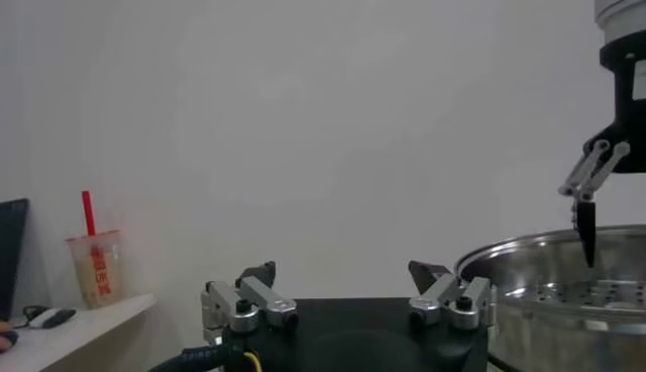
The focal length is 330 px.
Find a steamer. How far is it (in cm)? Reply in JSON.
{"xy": [565, 265], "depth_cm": 45.0}
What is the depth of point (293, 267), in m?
0.663
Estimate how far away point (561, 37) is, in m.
0.608
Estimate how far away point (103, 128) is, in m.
0.695
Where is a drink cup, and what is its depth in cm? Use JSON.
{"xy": [96, 265], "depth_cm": 63.4}
